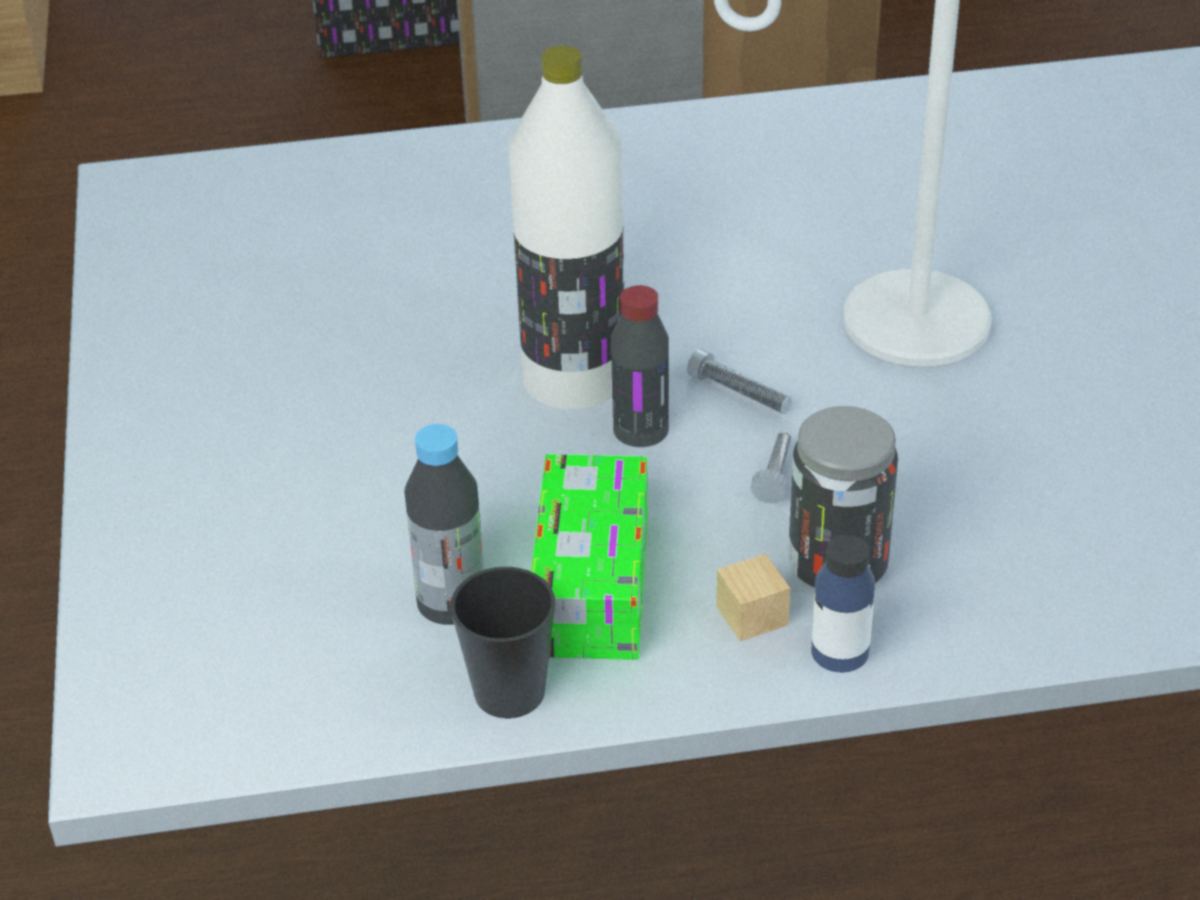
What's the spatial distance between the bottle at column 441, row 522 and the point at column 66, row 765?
Approximately 0.31 m
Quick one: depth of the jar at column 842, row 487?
Approximately 1.53 m
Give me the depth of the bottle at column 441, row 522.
Approximately 1.52 m
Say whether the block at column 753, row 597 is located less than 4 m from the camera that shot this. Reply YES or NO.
YES
